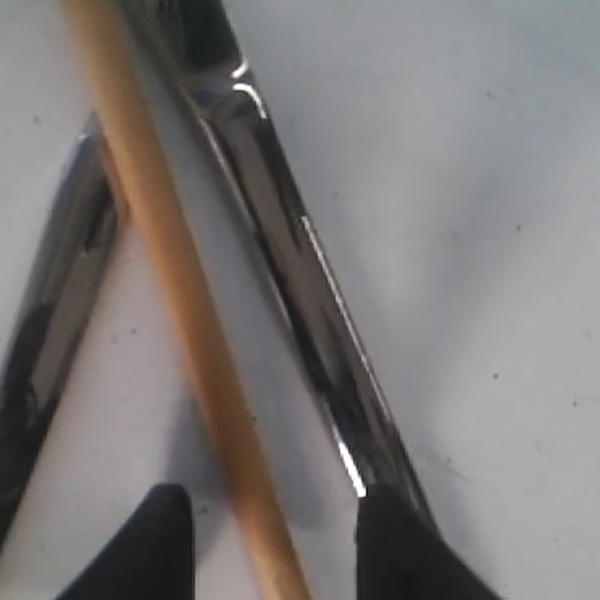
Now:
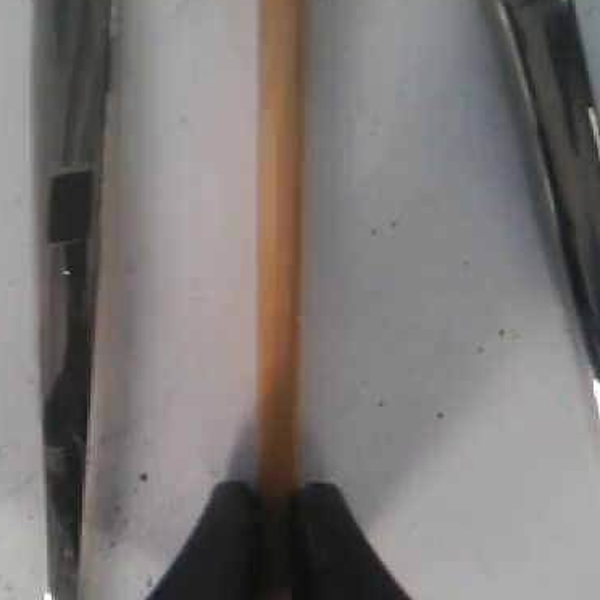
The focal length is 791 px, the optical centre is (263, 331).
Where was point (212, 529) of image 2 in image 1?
on the gripper
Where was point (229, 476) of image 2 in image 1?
moved
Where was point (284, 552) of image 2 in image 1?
on the gripper
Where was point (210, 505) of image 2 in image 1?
on the gripper
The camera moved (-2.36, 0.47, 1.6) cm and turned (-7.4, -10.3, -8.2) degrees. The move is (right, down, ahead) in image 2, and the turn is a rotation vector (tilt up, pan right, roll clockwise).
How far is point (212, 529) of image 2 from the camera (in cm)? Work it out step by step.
In image 1: it moves with the camera, so can't triangulate
Depth ≈ 10.0 cm
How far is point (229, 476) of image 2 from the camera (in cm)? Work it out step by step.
In image 1: it moved, so can't triangulate
Depth ≈ 10.8 cm
